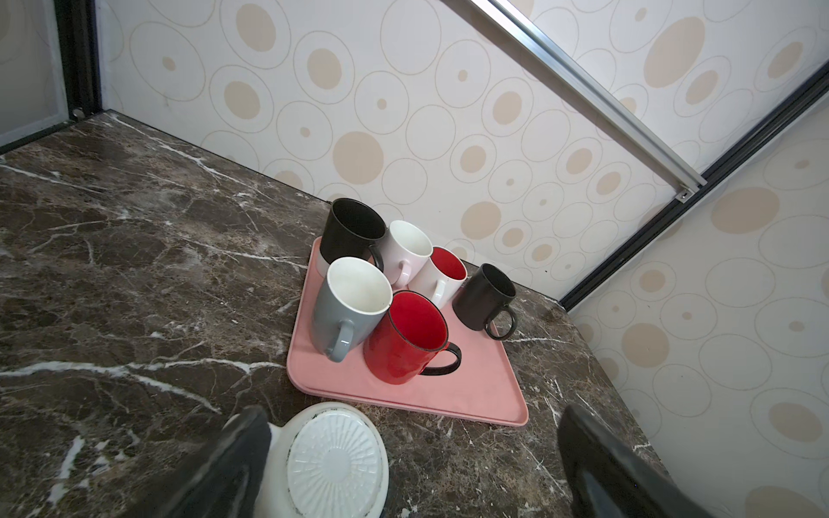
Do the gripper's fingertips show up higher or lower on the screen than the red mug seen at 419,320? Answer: Lower.
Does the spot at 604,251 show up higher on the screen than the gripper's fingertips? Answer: Yep.
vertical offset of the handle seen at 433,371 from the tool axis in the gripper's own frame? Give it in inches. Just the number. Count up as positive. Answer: -8.6
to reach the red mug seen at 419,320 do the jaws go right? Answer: Yep.
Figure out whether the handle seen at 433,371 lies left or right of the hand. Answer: right
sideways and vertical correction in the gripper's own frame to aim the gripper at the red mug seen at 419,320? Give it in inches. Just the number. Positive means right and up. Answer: (0.5, -6.7)
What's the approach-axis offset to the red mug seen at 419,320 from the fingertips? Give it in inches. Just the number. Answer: 10.4
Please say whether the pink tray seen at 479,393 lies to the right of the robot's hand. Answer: Yep.
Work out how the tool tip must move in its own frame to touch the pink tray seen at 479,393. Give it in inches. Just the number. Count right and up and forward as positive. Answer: (4.2, -11.5, 10.0)
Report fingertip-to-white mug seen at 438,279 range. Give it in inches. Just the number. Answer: 15.5
